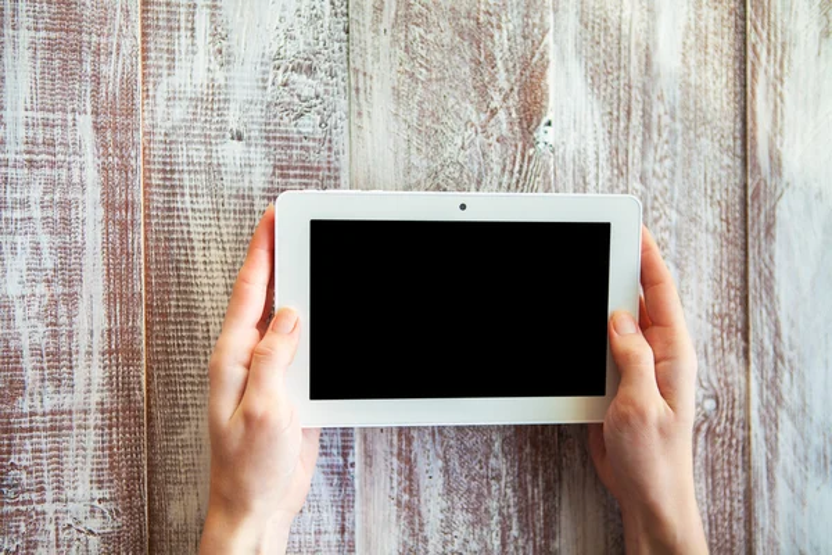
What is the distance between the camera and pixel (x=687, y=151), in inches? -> 17.0 in.
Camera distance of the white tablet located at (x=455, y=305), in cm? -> 39.3 cm.
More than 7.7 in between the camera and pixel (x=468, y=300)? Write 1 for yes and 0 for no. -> 1
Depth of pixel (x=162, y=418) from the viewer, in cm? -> 41.6 cm.
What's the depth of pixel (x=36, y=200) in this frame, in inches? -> 16.2 in.
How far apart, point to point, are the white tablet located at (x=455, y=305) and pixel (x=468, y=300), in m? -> 0.007 m.
